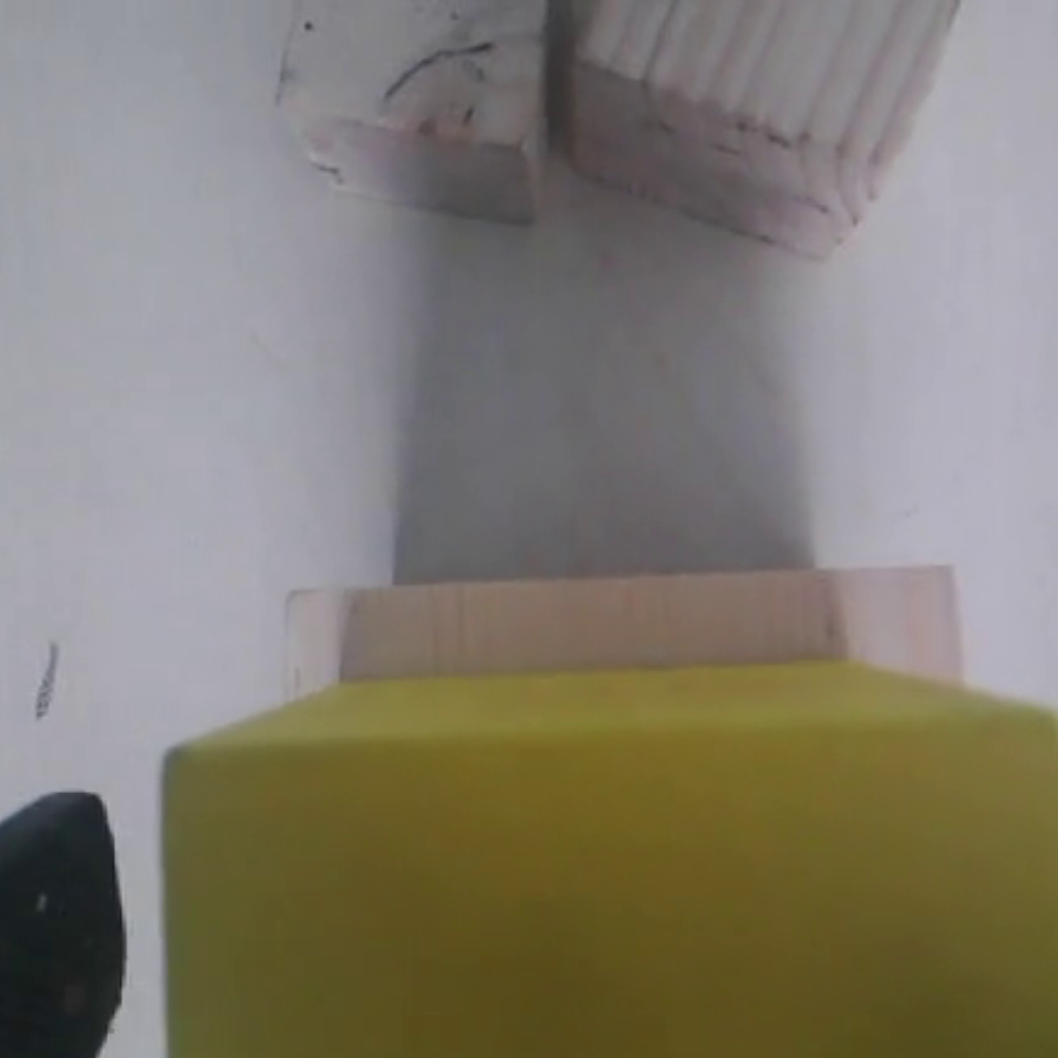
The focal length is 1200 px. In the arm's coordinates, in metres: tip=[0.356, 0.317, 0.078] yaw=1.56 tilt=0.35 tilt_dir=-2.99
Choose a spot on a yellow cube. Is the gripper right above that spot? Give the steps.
Yellow cube: pixel (744, 915)
Where the gripper would land: (569, 873)
Error right in the picture ≈ 0.013 m
Error up in the picture ≈ 0.009 m, ignoring height (the point only appears below the landing spot because of the viewpoint)
Picture right, in the arm's axes = (cos(yaw), sin(yaw)) = (cos(1.56), sin(1.56)) = (0.011, 1.000)
Picture up, in the arm's axes = (-sin(yaw), cos(yaw)) = (-1.000, 0.011)
Move = error right × picture right + error up × picture up = 0.013 × (0.011, 1.000) + 0.009 × (-1.000, 0.011) = (-0.009, 0.013) m
Goal = tip + move = (0.356, 0.317) + (-0.009, 0.013) = (0.347, 0.330) m
Length of the move = √((-0.009)² + 0.013²) = 0.016 m
Lined up (within 0.02 m)? 0.016 < 0.02, so yes
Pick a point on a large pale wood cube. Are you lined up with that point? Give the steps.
Large pale wood cube: pixel (756, 115)
Where the gripper would land: (569, 873)
Error right in the picture ≈ 0.024 m
Error up in the picture ≈ 0.094 m
Picture right, in the arm's axes = (cos(yaw), sin(yaw)) = (cos(1.56), sin(1.56)) = (0.011, 1.000)
Picture up, in the arm's axes = (-sin(yaw), cos(yaw)) = (-1.000, 0.011)
Move = error right × picture right + error up × picture up = 0.024 × (0.011, 1.000) + 0.094 × (-1.000, 0.011) = (-0.094, 0.025) m
Goal = tip + move = (0.356, 0.317) + (-0.094, 0.025) = (0.262, 0.342) m
Length of the move = √((-0.094)² + 0.025²) = 0.097 m
Lined up (within 0.02 m)? 0.097 ≥ 0.02, so no
